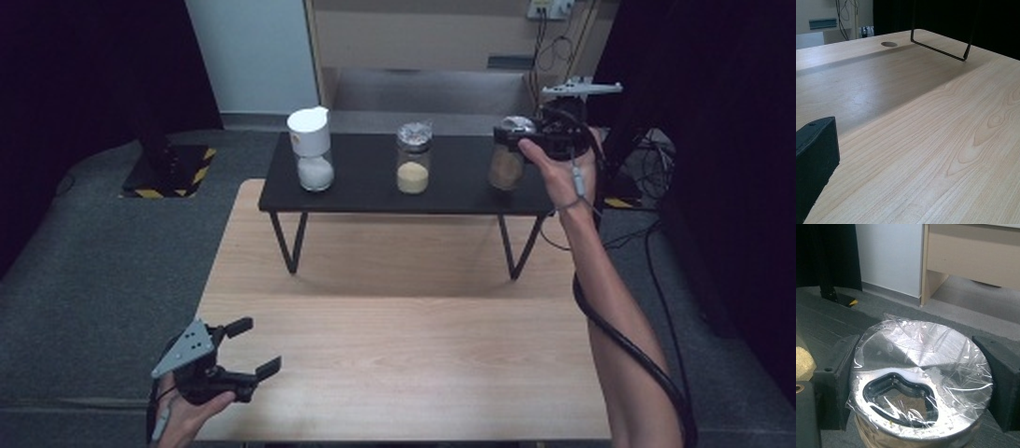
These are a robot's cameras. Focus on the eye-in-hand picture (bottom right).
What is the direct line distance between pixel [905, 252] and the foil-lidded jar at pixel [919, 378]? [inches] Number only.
63.0
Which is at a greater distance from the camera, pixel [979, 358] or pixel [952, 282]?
pixel [952, 282]
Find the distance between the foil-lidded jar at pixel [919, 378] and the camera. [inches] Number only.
3.1
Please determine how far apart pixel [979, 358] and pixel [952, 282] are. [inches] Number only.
85.5
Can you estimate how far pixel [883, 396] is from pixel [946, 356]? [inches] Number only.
1.2
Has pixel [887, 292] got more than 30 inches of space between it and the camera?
yep
